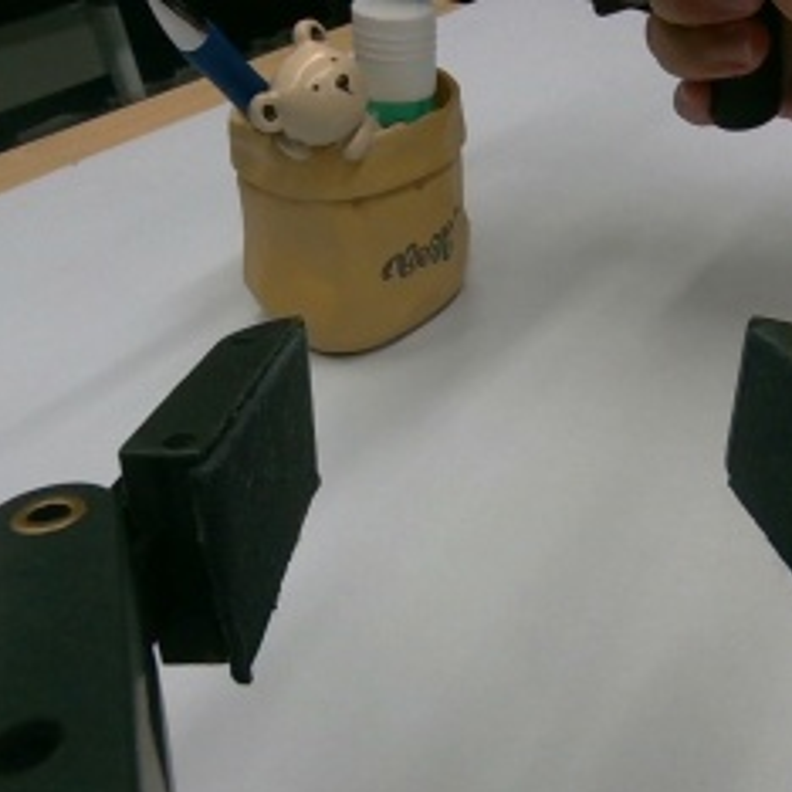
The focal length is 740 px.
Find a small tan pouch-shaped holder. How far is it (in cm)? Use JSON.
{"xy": [357, 225], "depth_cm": 23.4}
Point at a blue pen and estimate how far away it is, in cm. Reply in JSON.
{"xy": [191, 32], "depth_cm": 18.1}
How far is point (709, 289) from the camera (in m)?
0.292
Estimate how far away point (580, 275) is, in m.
0.301
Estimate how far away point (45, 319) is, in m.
0.289
